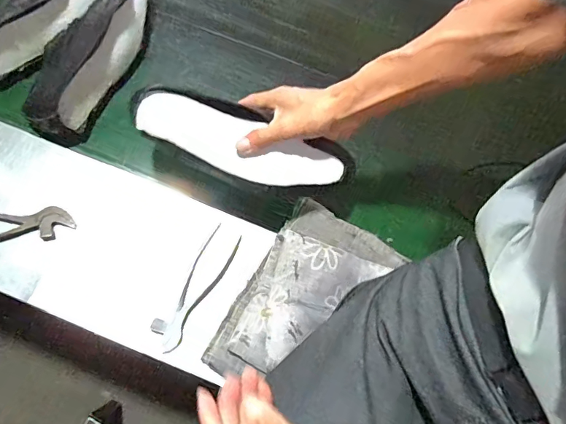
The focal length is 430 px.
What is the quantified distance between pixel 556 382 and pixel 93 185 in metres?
0.556

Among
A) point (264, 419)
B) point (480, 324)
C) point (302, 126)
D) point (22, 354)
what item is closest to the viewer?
point (264, 419)

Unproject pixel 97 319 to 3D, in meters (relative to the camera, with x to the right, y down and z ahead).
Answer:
(-0.242, 0.140, 0.528)

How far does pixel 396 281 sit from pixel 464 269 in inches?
2.66

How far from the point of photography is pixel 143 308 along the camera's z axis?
1.792 feet

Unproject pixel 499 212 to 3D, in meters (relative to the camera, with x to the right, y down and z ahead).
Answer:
(0.181, 0.001, 0.387)

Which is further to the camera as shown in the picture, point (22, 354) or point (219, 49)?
point (22, 354)

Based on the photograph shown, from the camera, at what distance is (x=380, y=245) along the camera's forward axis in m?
0.606

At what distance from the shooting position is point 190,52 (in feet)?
2.363

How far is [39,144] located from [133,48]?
211 millimetres

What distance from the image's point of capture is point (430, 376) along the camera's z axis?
39.8 cm

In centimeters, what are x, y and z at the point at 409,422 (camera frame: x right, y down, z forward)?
(12.2, 20.8, 43.7)

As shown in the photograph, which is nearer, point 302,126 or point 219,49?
point 302,126

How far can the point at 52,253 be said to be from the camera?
1.808ft

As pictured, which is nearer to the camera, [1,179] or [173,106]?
[173,106]

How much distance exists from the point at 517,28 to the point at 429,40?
2.79 inches

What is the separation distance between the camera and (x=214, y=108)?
1.720ft

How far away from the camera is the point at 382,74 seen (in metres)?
0.460

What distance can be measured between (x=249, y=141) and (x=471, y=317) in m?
0.302

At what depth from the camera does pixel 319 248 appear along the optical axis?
0.553 metres

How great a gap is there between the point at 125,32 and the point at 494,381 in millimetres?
646

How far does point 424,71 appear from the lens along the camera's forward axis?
444 mm

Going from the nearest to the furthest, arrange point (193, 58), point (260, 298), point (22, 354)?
point (260, 298) < point (193, 58) < point (22, 354)
